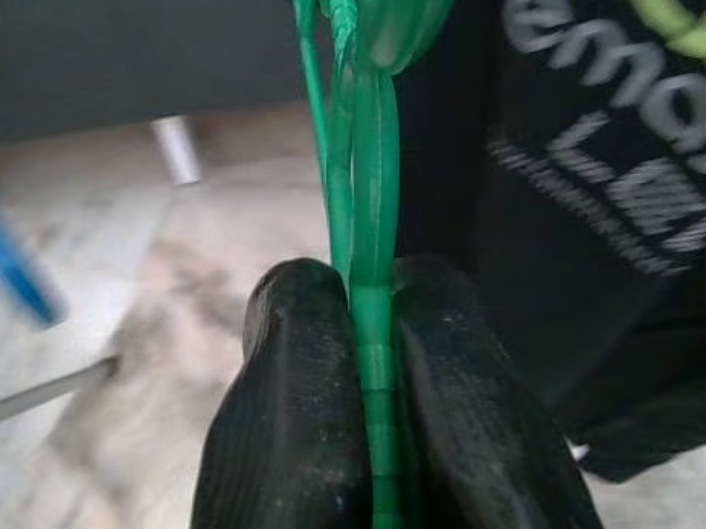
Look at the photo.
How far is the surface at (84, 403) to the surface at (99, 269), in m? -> Approx. 0.238m.
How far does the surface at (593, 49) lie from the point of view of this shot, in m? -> Approx. 0.261m.
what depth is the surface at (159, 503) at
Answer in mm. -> Approx. 777mm.
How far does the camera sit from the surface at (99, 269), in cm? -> Approx. 100.0cm.
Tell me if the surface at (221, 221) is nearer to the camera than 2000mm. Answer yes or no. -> Yes.
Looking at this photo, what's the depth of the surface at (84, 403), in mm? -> Approx. 862mm.
